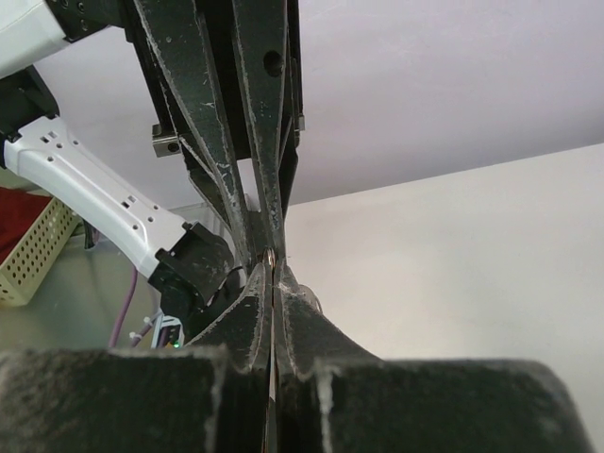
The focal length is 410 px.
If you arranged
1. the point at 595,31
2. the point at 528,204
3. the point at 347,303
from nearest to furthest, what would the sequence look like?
the point at 347,303
the point at 528,204
the point at 595,31

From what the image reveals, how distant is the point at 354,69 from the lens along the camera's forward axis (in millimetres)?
653

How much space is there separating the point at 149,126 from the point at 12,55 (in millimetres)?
361

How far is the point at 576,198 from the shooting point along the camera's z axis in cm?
60.8

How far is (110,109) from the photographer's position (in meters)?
0.645

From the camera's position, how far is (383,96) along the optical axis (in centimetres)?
68.5

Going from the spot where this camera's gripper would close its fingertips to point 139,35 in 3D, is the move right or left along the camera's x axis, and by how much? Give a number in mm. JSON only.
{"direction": "left", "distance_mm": 58}

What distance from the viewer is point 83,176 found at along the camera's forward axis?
1.334 feet

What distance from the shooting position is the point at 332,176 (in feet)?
2.519

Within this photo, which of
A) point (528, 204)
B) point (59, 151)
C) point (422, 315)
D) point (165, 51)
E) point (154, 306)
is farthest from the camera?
point (528, 204)

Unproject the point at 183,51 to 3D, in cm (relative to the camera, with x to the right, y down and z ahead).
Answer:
(-4.3, -6.4, 14.6)

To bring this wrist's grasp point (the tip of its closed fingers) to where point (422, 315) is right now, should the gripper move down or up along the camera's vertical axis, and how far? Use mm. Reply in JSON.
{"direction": "down", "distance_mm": 89}

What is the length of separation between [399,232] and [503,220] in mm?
146

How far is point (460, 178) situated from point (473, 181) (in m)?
0.022

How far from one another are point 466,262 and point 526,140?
353 mm

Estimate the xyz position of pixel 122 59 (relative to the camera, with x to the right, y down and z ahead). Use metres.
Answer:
(-0.274, -0.253, 0.600)

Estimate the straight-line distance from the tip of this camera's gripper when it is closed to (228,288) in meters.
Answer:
0.358

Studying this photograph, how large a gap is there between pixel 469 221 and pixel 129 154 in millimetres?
566

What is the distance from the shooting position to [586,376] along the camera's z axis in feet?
1.338

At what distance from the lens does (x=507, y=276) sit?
51.8 centimetres

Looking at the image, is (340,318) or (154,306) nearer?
(340,318)

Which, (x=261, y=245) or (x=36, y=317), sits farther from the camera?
(x=36, y=317)

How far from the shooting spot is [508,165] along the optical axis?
702mm

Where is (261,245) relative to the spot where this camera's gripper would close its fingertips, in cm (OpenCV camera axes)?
(-0.4, -1.0, 0.4)

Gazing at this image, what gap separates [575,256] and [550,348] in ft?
0.497

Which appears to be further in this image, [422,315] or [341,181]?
[341,181]

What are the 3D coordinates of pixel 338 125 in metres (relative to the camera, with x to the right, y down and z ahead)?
(0.062, -0.175, 0.708)
